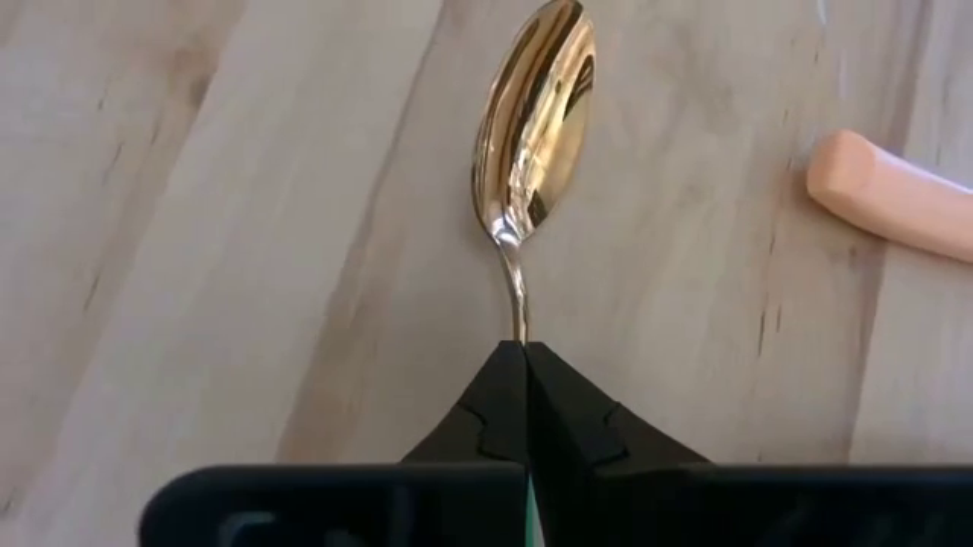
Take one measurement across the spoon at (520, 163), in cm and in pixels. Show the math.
Real size ≈ 2.4 cm
Edge pixels: (474, 151), (569, 177)
Size in pixels = sqrt((569 - 474)^2 + (177 - 151)^2) = 98 px
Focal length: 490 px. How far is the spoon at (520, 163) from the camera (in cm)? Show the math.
Depth = focal length * real size / size in pixels = 490 * 2.4 / 98 = 12.0 cm
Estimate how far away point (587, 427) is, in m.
0.068
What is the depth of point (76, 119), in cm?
11.4
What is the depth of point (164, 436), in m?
0.108
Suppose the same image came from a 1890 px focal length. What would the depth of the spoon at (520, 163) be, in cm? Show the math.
Depth = focal length * real size / size in pixels = 1890 * 2.4 / 98 = 46.3 cm
